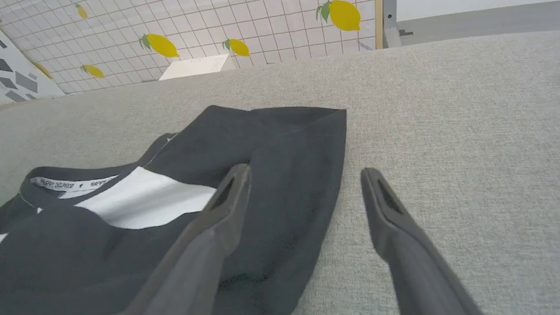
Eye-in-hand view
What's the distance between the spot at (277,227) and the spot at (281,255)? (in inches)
It's about 0.7in.
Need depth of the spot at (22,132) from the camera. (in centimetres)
Depth: 40.6cm.
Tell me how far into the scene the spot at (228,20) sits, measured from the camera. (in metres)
It's roughly 0.800m from the lens.
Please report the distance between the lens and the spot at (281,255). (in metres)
That's 0.172m.
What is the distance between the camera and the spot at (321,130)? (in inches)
It's 8.7in away.
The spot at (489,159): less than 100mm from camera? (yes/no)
No
